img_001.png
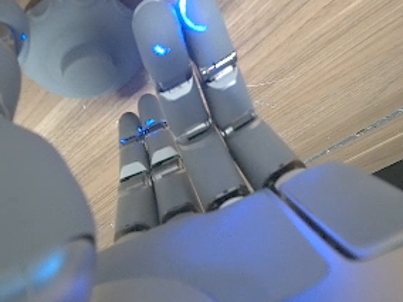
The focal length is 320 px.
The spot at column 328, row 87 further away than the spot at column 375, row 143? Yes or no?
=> no
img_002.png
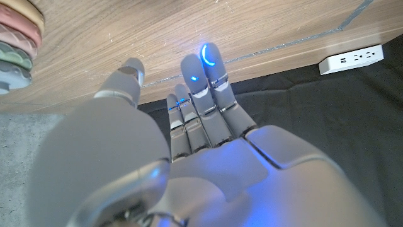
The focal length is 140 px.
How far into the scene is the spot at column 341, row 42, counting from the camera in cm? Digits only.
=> 39.6
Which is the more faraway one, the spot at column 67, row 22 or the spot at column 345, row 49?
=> spot at column 345, row 49
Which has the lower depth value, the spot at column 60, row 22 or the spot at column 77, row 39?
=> spot at column 60, row 22
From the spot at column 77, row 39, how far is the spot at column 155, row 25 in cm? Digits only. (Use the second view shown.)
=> 13.6
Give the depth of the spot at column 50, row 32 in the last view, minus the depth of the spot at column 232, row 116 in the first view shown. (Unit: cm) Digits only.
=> 10.3
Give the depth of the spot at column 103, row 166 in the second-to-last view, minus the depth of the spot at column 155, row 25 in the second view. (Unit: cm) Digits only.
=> 4.5
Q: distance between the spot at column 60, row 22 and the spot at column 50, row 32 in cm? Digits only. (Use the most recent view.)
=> 3.5
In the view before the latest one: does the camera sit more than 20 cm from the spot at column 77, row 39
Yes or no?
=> no
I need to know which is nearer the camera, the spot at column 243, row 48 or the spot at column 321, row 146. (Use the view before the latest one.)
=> spot at column 243, row 48
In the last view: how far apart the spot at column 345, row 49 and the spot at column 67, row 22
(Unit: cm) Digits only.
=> 70.3
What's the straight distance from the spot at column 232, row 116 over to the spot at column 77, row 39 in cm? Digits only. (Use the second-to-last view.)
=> 7.6
